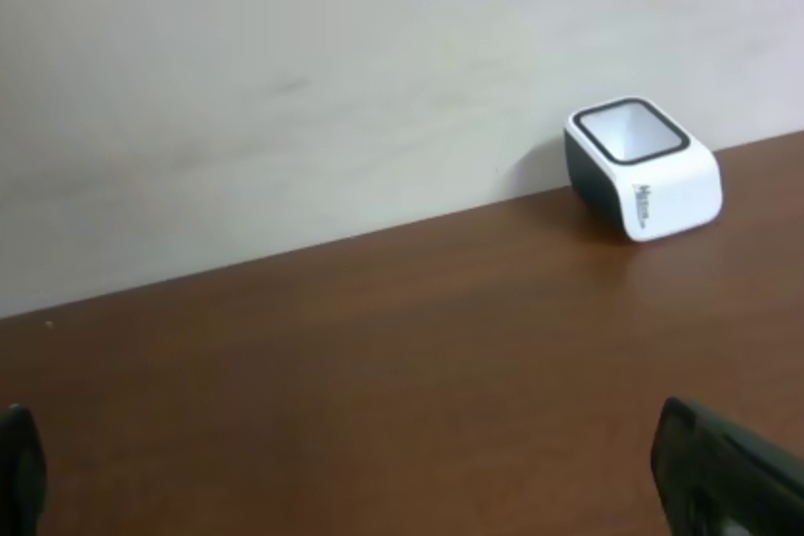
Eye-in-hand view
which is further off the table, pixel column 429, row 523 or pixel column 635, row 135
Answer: pixel column 635, row 135
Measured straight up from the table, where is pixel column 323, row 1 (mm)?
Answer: 240 mm
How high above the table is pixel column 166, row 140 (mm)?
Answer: 149 mm
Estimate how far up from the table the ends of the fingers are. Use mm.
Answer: 225 mm
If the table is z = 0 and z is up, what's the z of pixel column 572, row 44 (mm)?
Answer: 146 mm
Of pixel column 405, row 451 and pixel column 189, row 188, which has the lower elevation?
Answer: pixel column 405, row 451
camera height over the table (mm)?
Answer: 293 mm
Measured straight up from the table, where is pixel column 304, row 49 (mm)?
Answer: 202 mm
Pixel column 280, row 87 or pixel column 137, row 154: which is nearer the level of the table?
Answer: pixel column 137, row 154
